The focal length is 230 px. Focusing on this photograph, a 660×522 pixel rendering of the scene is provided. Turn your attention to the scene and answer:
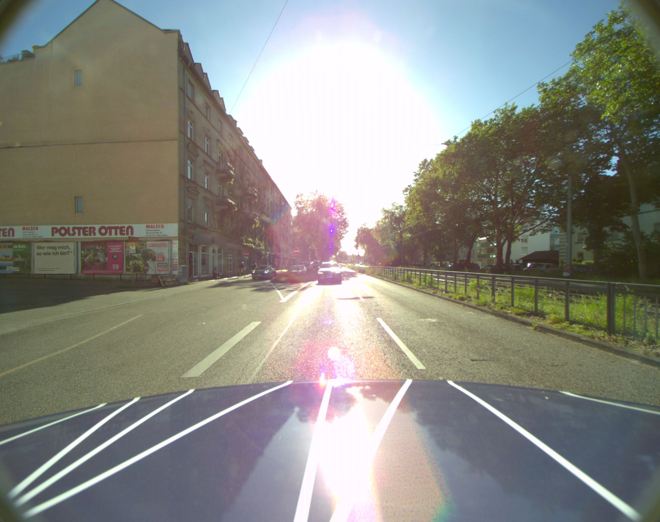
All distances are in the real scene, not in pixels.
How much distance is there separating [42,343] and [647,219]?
54.7 meters

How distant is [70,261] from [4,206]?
25.3 ft

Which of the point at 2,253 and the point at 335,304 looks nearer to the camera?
the point at 335,304

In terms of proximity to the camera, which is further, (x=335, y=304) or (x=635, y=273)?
(x=635, y=273)

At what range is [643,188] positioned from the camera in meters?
22.0

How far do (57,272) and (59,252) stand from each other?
1.60m

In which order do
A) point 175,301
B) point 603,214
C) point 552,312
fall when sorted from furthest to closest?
point 603,214
point 175,301
point 552,312

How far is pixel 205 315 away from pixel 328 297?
5175 millimetres

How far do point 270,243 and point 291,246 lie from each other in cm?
2284

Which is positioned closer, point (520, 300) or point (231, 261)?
point (520, 300)

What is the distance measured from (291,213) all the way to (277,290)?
55.5m

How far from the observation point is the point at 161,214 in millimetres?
17692

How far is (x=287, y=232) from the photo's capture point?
201 ft

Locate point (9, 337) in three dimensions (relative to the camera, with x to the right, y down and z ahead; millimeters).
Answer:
(-8572, 1954, 6181)

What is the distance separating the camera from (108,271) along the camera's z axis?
18034mm

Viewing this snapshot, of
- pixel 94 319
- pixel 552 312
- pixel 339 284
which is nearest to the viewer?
pixel 552 312

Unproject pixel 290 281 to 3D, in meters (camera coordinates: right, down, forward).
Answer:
(-3.47, 1.52, 19.63)

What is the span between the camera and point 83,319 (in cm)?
787

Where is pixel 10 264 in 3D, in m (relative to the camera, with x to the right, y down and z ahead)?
(-26.22, 0.05, 18.96)

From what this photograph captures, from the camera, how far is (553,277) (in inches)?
848

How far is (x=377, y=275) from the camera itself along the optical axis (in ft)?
77.0

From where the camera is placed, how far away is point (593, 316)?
16.5 feet

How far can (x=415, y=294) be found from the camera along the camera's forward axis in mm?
11093
